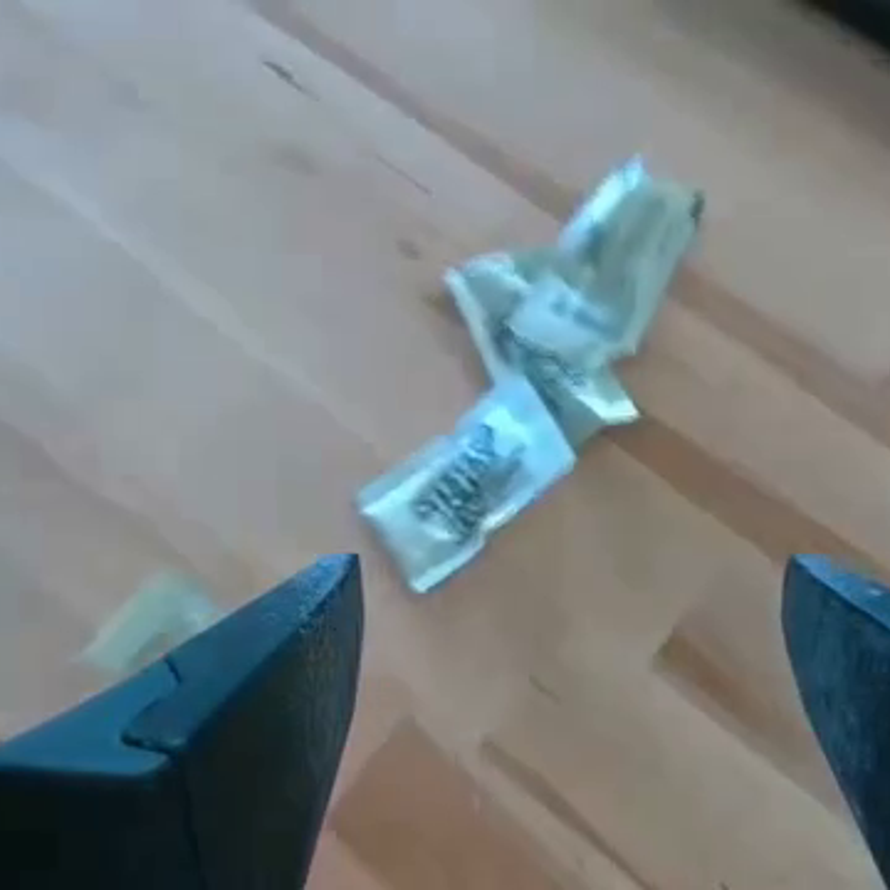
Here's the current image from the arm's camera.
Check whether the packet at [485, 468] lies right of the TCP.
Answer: No
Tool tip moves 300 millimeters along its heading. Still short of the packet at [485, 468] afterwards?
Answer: No
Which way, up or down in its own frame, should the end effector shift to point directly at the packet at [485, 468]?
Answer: Down
